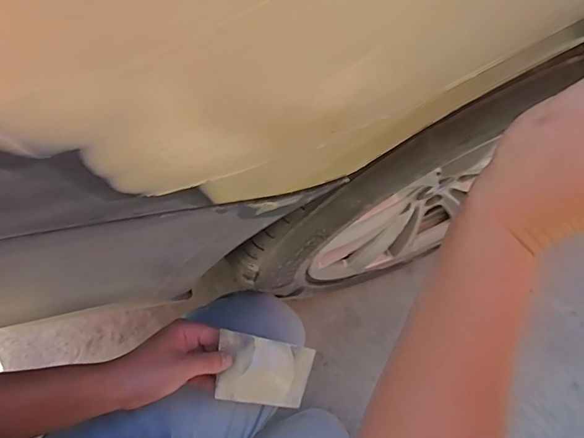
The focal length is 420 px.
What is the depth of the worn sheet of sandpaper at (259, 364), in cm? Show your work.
Edge pixels: (218, 348), (311, 369)
True size ≈ 11.4 cm
Size in pixels = √((311 - 218)² + (369 - 348)²) = 95 px
Distance = focal length · true size / size in pixels = 420 · 11.4 / 95 = 50.4 cm
